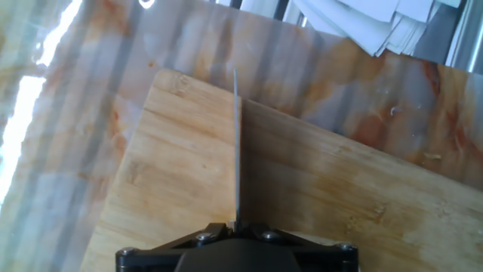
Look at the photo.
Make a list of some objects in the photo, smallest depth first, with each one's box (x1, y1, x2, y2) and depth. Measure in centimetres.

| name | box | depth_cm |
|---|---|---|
| wooden cutting board | [82, 71, 483, 272] | 27.7 |
| white paper | [296, 0, 392, 56] | 29.9 |
| white paper | [294, 0, 347, 37] | 30.2 |

